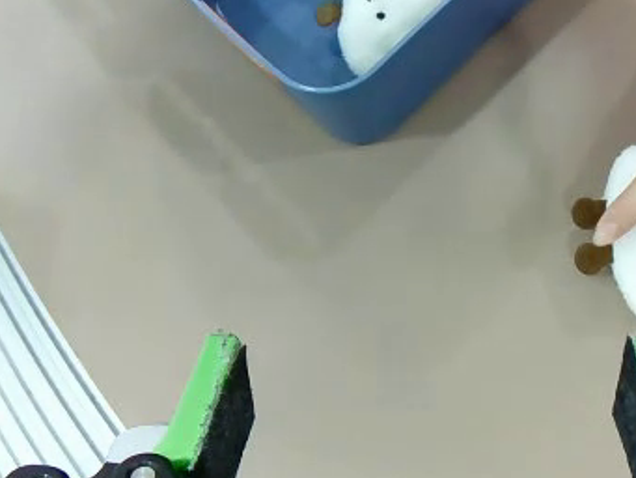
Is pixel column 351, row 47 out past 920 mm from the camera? No.
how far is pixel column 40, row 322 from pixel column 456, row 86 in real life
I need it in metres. 0.473
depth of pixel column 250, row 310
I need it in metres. 0.440
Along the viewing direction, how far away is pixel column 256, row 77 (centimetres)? 48.4
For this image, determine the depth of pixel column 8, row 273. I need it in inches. 26.8
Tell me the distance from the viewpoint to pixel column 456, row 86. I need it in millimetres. 443
